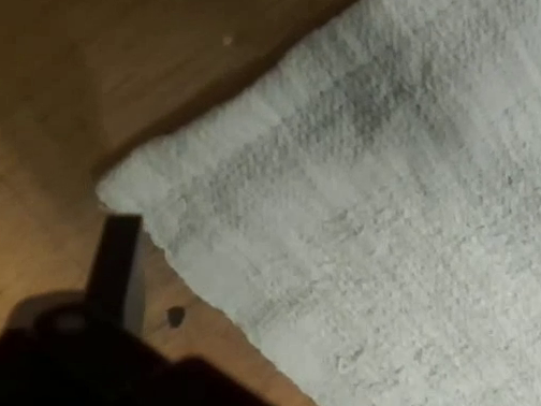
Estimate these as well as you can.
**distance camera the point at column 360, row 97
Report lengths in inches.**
Its depth is about 7.9 inches.

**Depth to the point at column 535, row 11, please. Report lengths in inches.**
7.8 inches, roughly.

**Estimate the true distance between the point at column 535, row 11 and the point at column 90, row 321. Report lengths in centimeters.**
Best guess: 14.0 centimeters.

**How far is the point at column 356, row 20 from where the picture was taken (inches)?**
About 7.5 inches.

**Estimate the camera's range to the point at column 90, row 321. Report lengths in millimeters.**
It's about 116 millimeters away.

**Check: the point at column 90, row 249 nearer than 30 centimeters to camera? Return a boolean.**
True

